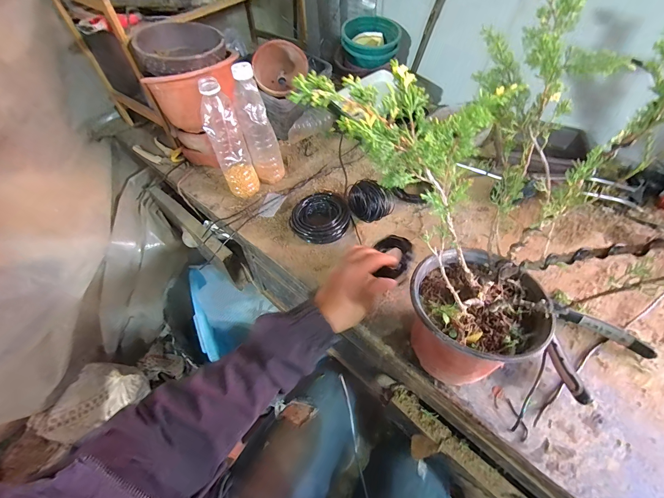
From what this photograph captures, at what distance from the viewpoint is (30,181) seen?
607 mm

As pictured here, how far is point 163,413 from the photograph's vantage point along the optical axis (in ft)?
1.038

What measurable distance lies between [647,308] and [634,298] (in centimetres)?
2.2

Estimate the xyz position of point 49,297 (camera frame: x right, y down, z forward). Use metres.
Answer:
(-0.508, 0.087, 0.541)

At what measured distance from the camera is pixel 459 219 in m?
0.534

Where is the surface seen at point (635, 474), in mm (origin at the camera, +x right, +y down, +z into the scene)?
(306, 228, 304)

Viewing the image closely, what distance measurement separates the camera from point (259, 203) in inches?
22.98

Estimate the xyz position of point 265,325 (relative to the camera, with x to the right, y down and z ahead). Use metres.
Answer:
(-0.081, 0.094, 0.370)

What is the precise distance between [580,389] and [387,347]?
0.212 meters

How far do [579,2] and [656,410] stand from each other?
1.415 ft

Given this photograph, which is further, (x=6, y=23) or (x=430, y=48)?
(x=430, y=48)

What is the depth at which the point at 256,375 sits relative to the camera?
1.130 ft

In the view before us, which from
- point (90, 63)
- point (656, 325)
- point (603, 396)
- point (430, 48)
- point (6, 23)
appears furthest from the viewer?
point (430, 48)

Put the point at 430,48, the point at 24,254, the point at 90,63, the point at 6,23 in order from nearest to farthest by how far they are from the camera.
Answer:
the point at 6,23, the point at 24,254, the point at 90,63, the point at 430,48

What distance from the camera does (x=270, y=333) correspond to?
361 mm

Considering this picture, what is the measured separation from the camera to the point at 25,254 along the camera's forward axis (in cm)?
55.7

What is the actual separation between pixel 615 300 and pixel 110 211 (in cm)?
94.6

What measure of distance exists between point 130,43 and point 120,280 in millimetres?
509

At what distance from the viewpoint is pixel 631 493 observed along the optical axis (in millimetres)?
295

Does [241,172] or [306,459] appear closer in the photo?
[306,459]

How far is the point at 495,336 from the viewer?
0.290 metres

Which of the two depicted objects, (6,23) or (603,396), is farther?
(6,23)

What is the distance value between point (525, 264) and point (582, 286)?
244mm
